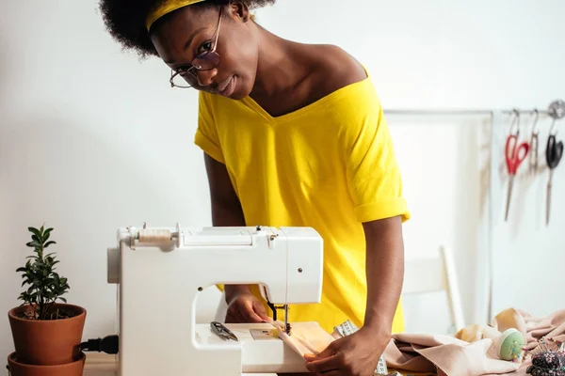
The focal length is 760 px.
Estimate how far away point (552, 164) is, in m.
2.336
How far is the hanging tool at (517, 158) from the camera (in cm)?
233.4
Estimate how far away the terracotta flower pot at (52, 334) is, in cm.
117.9
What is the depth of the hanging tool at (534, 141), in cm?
235.4
